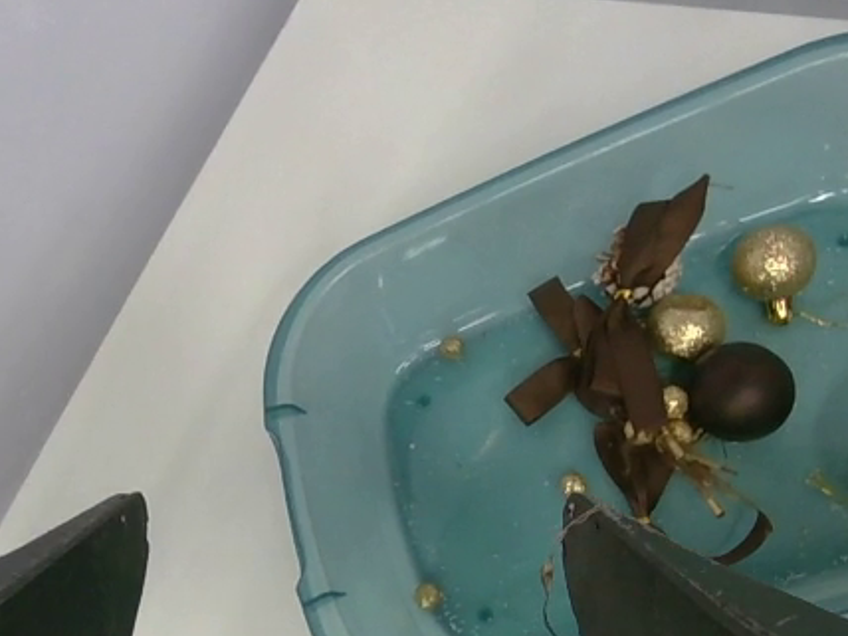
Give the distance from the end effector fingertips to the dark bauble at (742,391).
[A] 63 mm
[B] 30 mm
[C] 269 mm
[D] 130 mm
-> [C] 269 mm
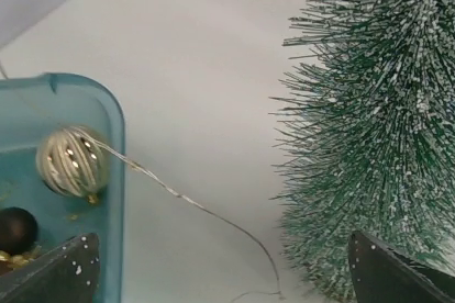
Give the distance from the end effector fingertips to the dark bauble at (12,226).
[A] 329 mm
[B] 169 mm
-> [A] 329 mm
